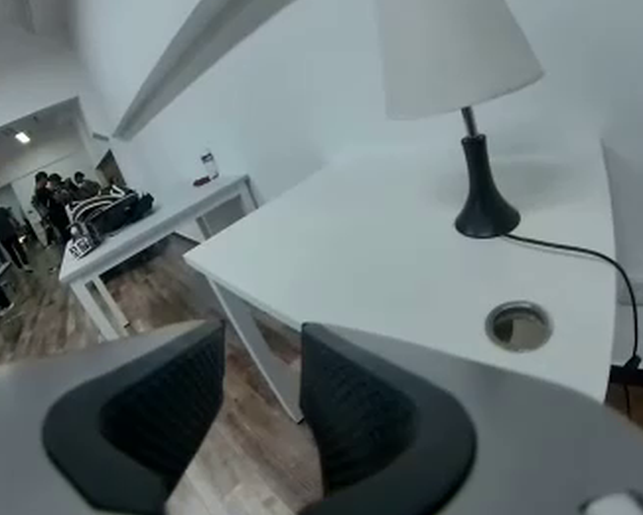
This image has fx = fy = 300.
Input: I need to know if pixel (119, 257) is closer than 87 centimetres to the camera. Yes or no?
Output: no
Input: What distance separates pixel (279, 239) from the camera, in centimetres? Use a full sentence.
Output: Pixel (279, 239) appears at a camera distance of 63.1 centimetres.
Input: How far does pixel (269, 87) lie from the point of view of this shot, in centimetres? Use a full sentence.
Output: Looking through the camera, pixel (269, 87) is about 97.0 centimetres away.
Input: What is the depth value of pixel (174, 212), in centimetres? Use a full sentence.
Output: Pixel (174, 212) appears at a camera distance of 126.1 centimetres.
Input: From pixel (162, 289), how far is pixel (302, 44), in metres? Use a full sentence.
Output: Measured point to point, pixel (162, 289) and pixel (302, 44) are 2.136 metres apart.
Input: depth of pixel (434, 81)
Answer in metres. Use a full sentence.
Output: Relative to the camera, pixel (434, 81) sits at a depth of 0.289 metres.
